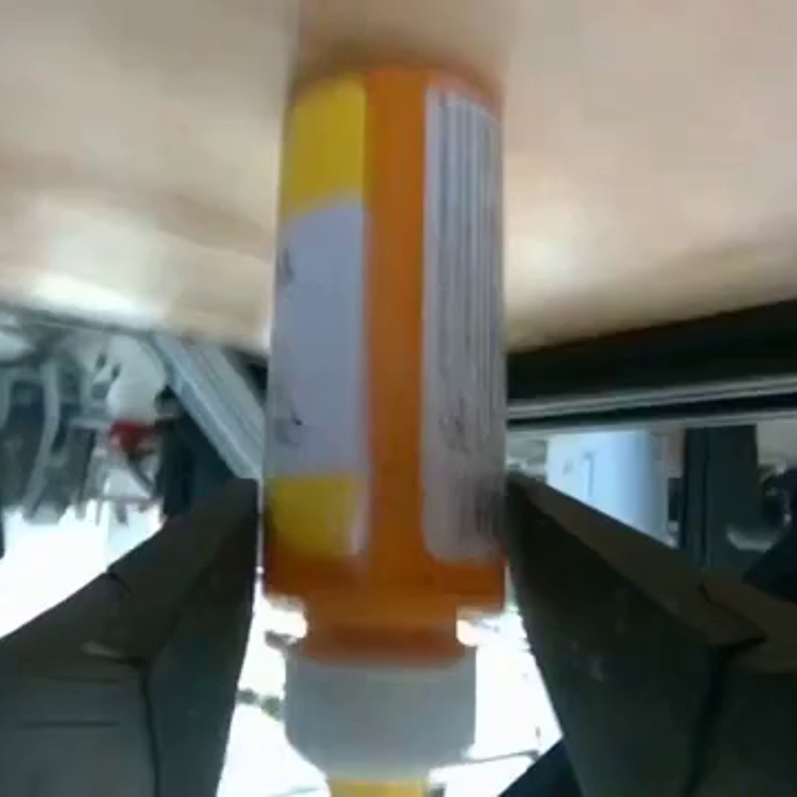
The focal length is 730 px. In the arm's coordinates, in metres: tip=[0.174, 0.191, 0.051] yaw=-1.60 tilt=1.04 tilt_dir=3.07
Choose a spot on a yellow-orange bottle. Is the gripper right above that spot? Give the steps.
Yellow-orange bottle: pixel (388, 333)
Where the gripper would land: (420, 127)
Error right in the picture ≈ -0.005 m
Error up in the picture ≈ 0.022 m (measured parallel to the ground, though from here the point appears below the landing spot)
Picture right, in the arm's axes = (cos(yaw), sin(yaw)) = (cos(-1.60), sin(-1.60)) = (-0.029, -1.000)
Picture up, in the arm's axes = (-sin(yaw), cos(yaw)) = (1.000, -0.029)
Move = error right × picture right + error up × picture up = -0.005 × (-0.029, -1.000) + 0.022 × (1.000, -0.029) = (0.022, 0.004) m
Goal = tip + move = (0.174, 0.191) + (0.022, 0.004) = (0.196, 0.195) m
Distance to move = √(0.022² + 0.004²) = 0.022 m
Lined up (within 0.02 m)? 0.022 ≥ 0.02, so no
